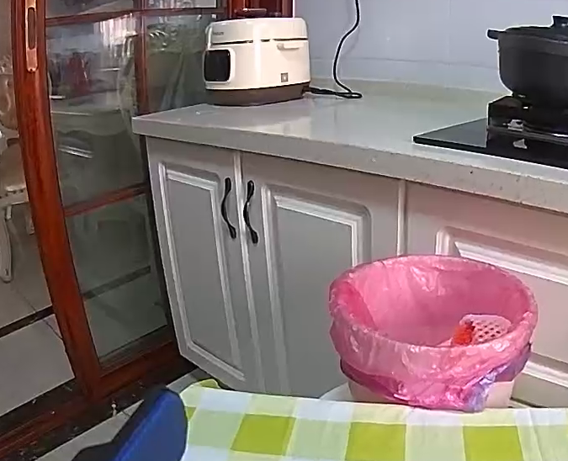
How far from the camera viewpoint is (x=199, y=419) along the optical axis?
0.524m

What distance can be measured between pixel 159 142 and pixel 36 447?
3.051ft

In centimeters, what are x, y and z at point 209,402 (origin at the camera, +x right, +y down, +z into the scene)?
(-8.8, 18.7, 55.1)

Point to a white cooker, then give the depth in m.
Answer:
(257, 62), 1.253 m

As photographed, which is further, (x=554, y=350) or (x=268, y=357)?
(x=268, y=357)

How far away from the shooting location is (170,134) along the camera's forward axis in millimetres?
1154

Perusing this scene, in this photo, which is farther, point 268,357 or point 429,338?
point 268,357

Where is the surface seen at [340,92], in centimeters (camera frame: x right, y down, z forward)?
(14.8, -38.2, 140.5)

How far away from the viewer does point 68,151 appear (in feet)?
4.340

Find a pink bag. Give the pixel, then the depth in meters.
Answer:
[433, 328], 0.718 meters

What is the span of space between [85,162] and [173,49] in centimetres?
42.8

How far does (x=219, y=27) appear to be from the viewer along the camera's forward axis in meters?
1.259

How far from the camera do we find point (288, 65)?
1.293 meters

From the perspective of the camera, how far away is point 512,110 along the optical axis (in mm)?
811

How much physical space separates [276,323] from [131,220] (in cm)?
64.8

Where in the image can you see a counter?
(320, 129)

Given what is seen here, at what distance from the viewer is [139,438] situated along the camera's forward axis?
10.1 cm

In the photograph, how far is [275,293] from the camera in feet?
3.550

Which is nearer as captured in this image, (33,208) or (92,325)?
(33,208)

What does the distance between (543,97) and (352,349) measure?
1.797 feet

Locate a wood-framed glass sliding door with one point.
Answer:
(109,113)
